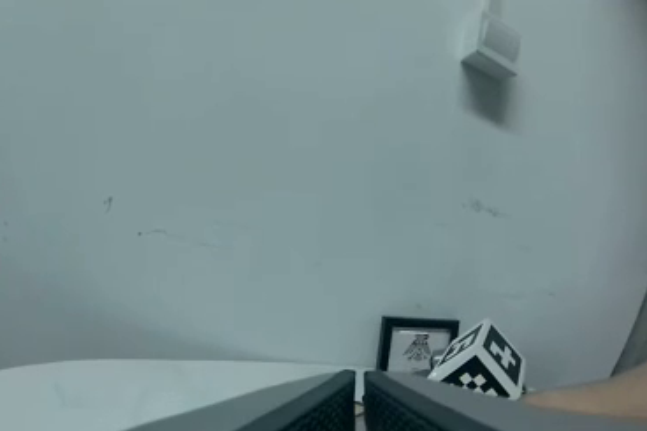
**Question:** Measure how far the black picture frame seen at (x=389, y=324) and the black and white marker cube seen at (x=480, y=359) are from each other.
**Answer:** 21.4 centimeters

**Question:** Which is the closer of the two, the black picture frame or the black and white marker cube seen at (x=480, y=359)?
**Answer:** the black and white marker cube

